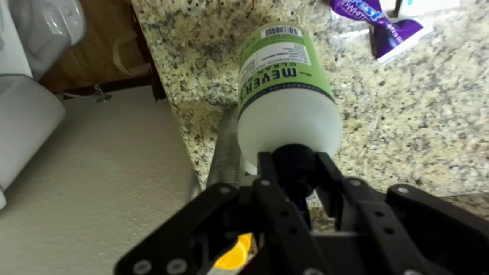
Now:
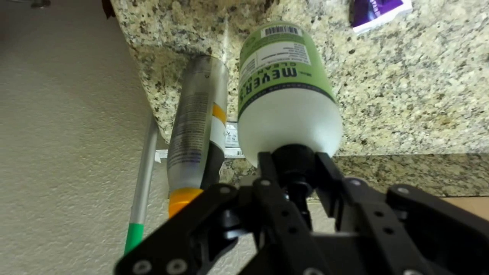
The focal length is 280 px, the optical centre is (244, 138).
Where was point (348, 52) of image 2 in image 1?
[378, 84]
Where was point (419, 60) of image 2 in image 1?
[458, 84]
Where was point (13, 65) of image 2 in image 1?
[78, 146]
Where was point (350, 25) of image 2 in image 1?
[375, 57]
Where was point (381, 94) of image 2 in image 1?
[425, 125]
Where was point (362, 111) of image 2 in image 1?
[408, 146]
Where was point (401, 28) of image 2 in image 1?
[429, 53]
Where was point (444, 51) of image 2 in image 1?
[483, 70]
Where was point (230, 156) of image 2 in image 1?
hidden
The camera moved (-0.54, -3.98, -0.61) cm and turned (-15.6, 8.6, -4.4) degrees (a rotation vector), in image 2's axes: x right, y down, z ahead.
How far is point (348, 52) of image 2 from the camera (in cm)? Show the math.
In image 1: (378, 84)
Lens distortion: small
Corrected for the turn = (378, 84) rotated by (15.6, -8.6, 4.4) degrees = (345, 14)
Shift in y = 14 - 52 = -38 px
Pixels from centre = 14 - 138 = -124 px
Depth = (focal length · move down - pixels from centre · move ahead) / shift = (280 · (-3.98) - (-124) · (-0.61)) / (-38) = (-1114.4 - 75.64) / (-38) = -1190.04 / (-38) = 31.3 cm
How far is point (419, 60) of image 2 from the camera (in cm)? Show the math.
In image 1: (458, 84)
Lens distortion: small
Corrected for the turn = (458, 84) rotated by (15.6, -8.6, 4.4) degrees = (418, 24)
Shift in y = 24 - 60 = -36 px
Pixels from centre = 24 - 138 = -114 px
Depth = (focal length · move down - pixels from centre · move ahead) / shift = (280 · (-3.98) - (-114) · (-0.61)) / (-36) = (-1114.4 - 69.54) / (-36) = -1183.94 / (-36) = 32.9 cm
